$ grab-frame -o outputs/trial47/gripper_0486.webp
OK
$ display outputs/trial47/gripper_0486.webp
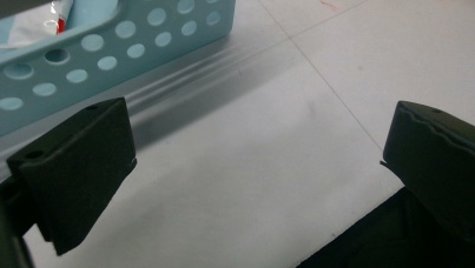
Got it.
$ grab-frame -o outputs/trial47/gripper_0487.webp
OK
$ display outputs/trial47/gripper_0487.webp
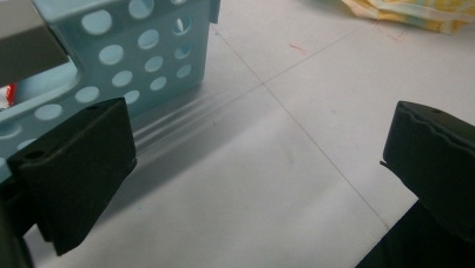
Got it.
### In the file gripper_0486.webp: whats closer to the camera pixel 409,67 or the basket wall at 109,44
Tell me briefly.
The basket wall at 109,44.

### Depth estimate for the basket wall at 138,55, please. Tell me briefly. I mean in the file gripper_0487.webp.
The depth is 104 mm.

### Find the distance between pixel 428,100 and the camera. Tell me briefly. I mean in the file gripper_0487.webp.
Its depth is about 175 mm.

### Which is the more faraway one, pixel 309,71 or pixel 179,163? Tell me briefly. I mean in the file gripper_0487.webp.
The more distant is pixel 309,71.

